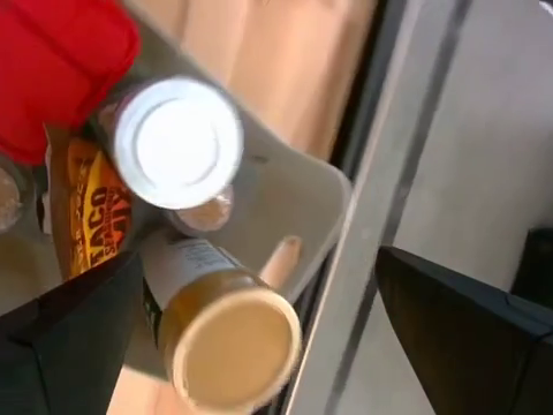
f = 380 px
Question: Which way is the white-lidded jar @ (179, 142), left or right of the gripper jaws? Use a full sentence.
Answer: In the photo, the white-lidded jar @ (179, 142) is found to the left of the gripper.

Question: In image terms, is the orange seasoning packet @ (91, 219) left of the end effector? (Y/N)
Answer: Y.

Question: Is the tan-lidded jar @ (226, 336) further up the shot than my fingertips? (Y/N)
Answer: N.

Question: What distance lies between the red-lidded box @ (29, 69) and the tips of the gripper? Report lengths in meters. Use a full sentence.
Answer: The gap from the gripper tips to the red-lidded box @ (29, 69) is around 0.102 m.

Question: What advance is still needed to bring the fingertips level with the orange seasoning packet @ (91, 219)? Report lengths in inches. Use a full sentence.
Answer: Counting only the direction the gripper points, the orange seasoning packet @ (91, 219) is ahead of the jaw tips by 1.4 in.

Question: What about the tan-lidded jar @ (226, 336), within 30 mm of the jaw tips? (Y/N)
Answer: N.

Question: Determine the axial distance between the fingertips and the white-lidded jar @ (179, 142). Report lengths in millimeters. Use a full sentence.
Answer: In the pointing direction, the distance still to close between the jaws and the white-lidded jar @ (179, 142) is 31 mm.

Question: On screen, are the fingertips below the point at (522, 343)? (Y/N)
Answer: N.

